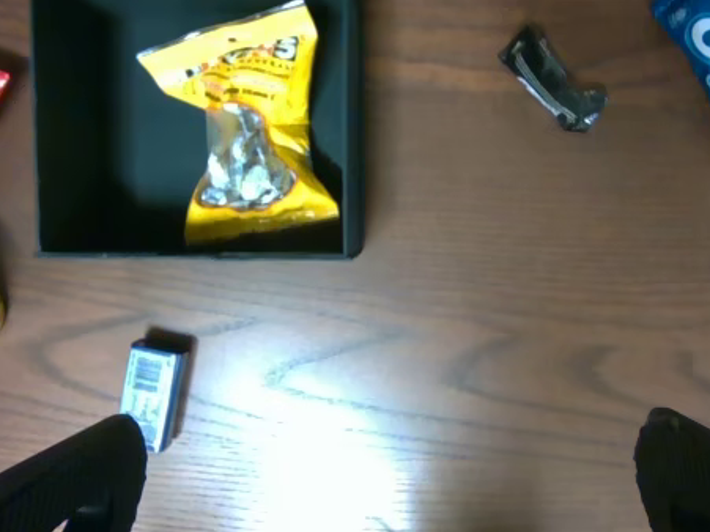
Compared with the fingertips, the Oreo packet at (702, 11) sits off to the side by 20.7 centimeters right.
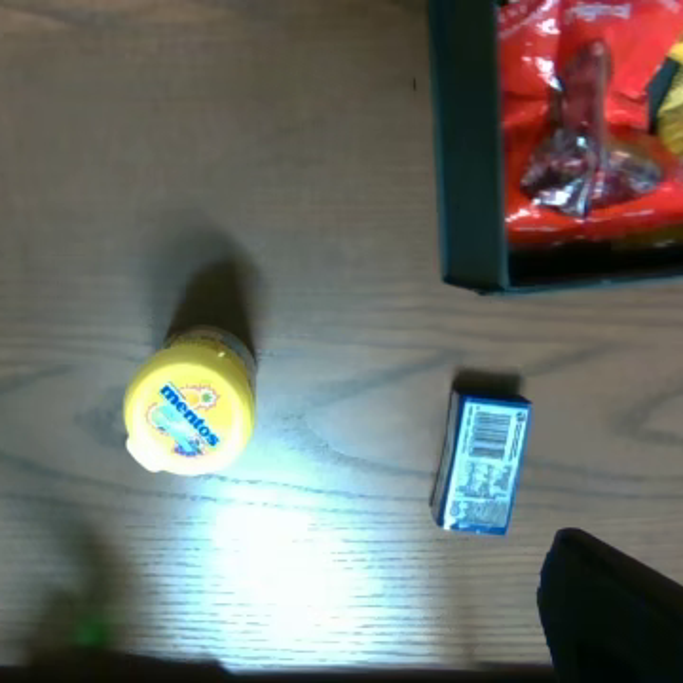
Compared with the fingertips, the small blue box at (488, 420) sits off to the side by 12.6 centimeters right.
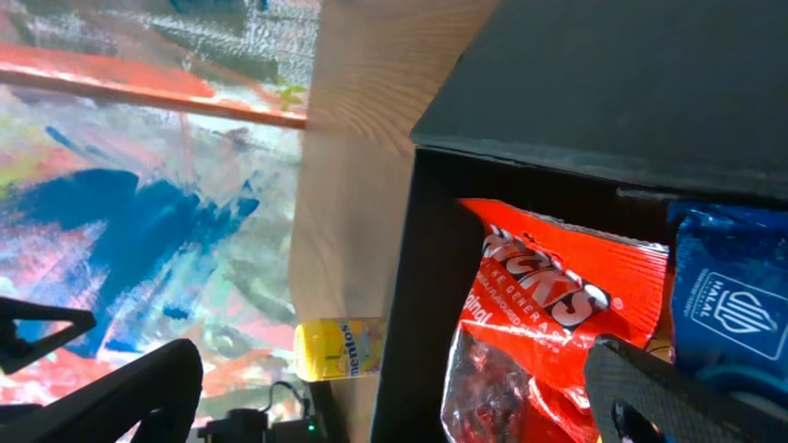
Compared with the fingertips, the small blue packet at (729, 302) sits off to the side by 7.7 centimeters right.
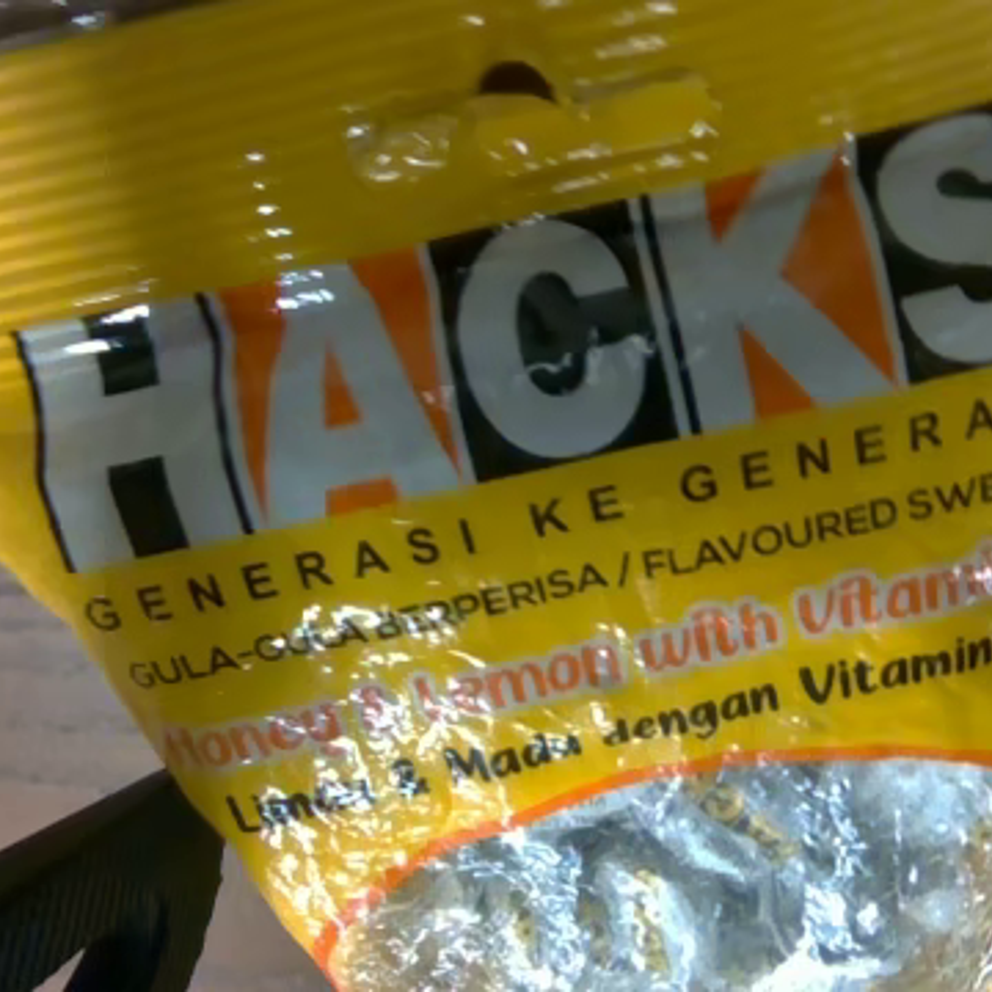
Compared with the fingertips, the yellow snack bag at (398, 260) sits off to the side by 1.7 centimeters left.
